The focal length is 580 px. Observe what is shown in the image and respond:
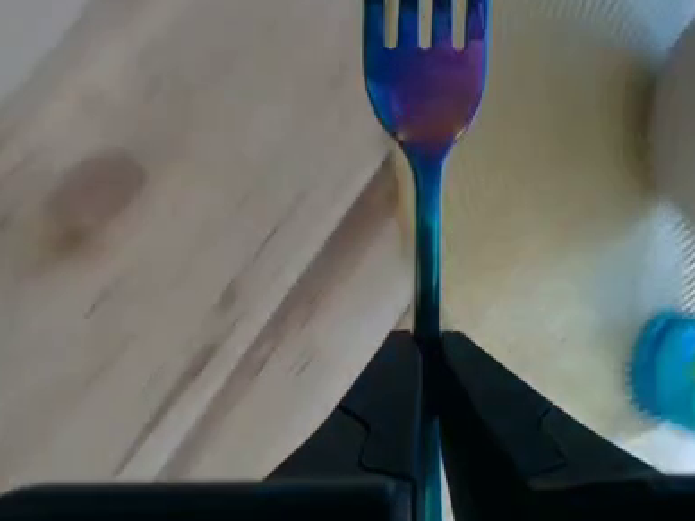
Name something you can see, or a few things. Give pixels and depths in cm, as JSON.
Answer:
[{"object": "fork", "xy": [423, 93], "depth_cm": 9.9}]

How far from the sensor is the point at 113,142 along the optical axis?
164 millimetres

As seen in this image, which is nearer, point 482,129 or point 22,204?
point 22,204

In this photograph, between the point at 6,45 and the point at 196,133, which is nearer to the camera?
the point at 6,45

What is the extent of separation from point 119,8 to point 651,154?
0.24m

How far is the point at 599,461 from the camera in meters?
0.06

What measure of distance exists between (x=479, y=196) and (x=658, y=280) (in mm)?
150

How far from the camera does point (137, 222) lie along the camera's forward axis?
170 mm

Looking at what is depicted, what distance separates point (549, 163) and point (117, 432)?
20.5cm

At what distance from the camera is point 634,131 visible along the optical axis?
0.29 metres

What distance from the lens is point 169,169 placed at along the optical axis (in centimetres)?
17.3

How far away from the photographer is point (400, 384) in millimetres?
81

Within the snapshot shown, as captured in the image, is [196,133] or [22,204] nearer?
[22,204]

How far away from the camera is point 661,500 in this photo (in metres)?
0.03

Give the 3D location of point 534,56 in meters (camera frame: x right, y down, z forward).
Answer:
(0.082, -0.089, 0.249)

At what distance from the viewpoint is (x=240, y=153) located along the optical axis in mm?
184

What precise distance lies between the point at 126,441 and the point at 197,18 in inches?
4.99

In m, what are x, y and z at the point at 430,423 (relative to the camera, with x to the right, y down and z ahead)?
(0.013, 0.025, 0.089)
